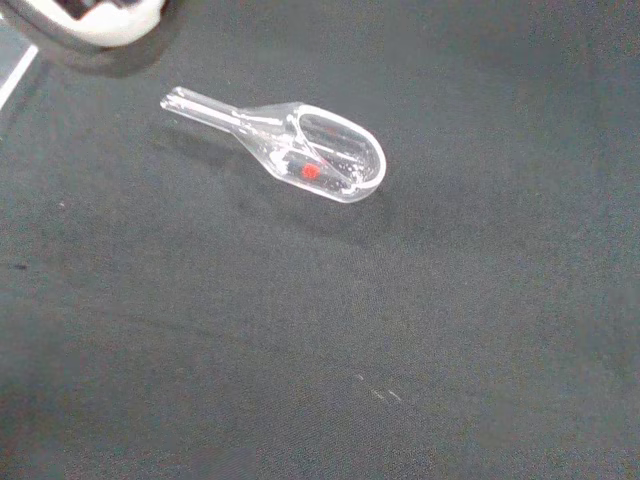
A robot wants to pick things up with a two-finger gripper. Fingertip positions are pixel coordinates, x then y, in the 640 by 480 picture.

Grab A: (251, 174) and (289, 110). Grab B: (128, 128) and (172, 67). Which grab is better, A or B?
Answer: A

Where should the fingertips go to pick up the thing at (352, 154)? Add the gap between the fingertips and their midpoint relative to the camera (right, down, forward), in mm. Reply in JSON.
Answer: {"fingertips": [[249, 198], [295, 93]], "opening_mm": 70, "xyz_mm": [-23, -47, 288]}

